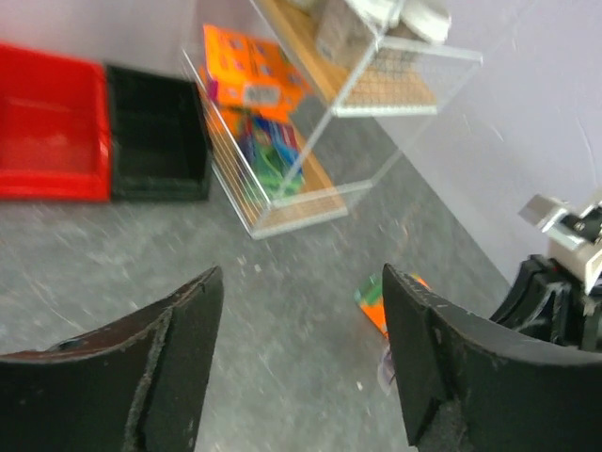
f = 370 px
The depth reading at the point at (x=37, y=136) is four hundred fifty-six millimetres.
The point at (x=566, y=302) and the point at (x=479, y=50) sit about six hundred seven millimetres from each other.
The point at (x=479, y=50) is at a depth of seven hundred sixteen millimetres.
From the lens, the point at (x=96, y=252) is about four hundred fourteen millimetres away.
